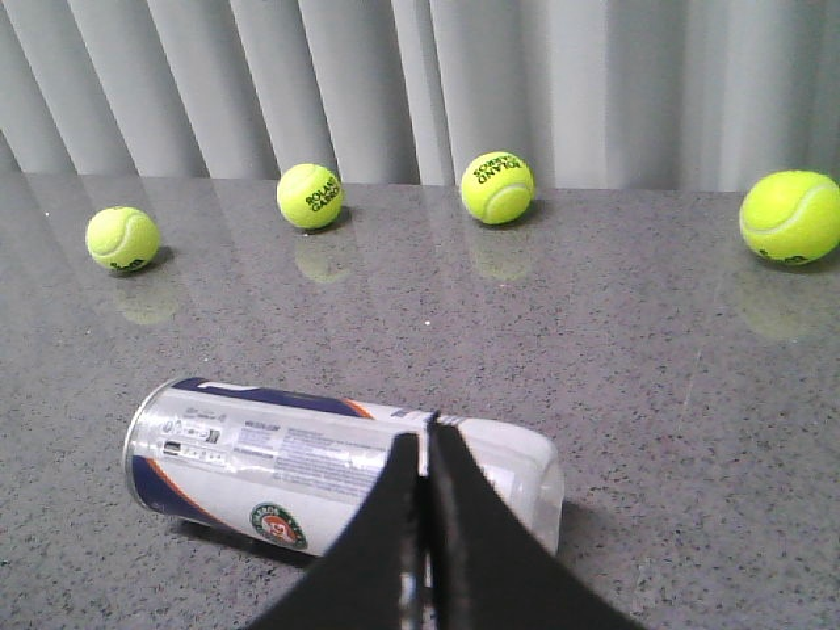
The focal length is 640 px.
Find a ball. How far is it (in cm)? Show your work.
Position in the image: (789, 215)
Edge pixels: (789, 171), (789, 264)
Size in pixels = 264 - 171 = 93 px
Physical size ≈ 6.5 cm
Depth = focal length × physical size / size in pixels = 640 × 6.5 / 93 = 44.7 cm
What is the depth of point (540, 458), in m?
0.27
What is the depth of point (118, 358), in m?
0.53
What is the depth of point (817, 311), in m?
0.42
